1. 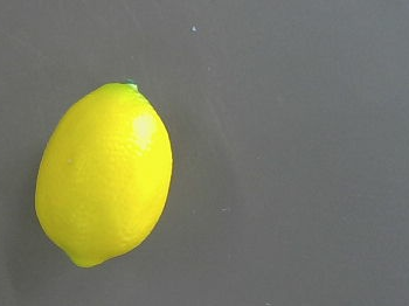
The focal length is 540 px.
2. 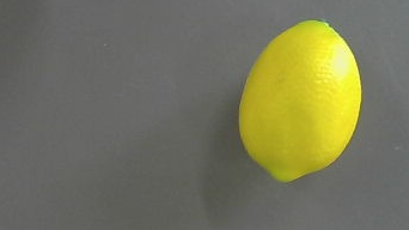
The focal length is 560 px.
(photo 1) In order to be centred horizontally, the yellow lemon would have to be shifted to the right.
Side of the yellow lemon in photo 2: right.
